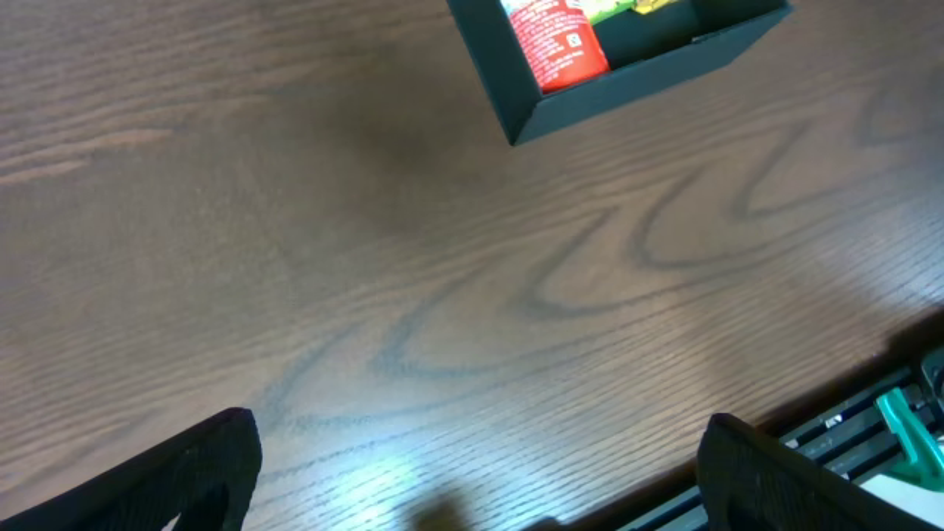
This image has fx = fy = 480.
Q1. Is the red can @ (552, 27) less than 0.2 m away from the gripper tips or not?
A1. no

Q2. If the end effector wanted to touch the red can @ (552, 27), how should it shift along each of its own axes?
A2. 0.050 m right, 0.075 m up, 0.277 m forward

